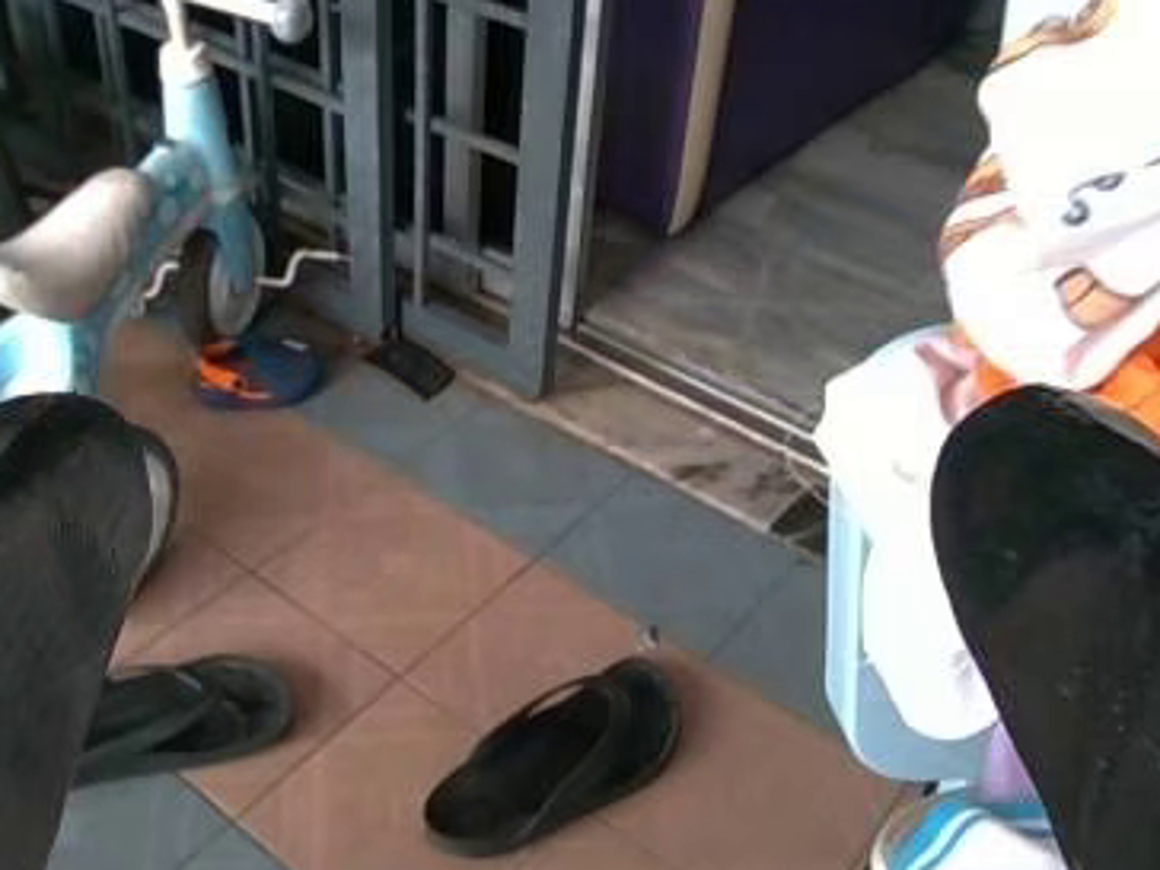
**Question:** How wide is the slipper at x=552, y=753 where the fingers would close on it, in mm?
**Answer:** I'd say 92mm.

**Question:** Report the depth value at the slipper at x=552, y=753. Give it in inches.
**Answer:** Somewhere near 38.7in.

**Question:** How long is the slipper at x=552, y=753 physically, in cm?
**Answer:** around 23.1cm

